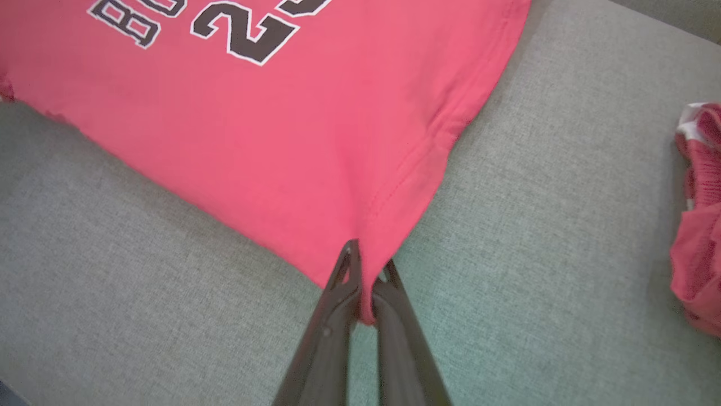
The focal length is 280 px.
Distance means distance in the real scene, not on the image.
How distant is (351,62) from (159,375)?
0.210 meters

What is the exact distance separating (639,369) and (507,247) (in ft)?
0.295

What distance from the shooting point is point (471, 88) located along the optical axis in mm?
162

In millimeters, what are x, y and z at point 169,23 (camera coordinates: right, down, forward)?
(-137, -144, 190)

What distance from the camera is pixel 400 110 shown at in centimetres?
14.4

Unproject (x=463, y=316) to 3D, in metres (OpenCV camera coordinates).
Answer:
(0.053, 0.047, 0.142)

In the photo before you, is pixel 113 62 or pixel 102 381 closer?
pixel 102 381

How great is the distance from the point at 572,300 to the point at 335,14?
0.230m

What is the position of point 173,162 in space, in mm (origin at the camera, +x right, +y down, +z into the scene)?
(-106, -36, 154)

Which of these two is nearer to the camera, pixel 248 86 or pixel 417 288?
pixel 417 288

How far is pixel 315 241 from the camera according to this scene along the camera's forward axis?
0.137 m

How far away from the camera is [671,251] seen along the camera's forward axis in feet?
0.438

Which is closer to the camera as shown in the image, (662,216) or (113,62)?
(662,216)

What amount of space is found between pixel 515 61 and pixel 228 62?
19.1 centimetres

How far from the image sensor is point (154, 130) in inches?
6.33

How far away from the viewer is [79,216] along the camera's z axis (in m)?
0.166

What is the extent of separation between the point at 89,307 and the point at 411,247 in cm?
18.9

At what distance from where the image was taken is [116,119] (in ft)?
0.536

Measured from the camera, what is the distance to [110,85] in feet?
0.566

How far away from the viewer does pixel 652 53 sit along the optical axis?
0.198 meters

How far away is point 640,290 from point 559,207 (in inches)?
2.39
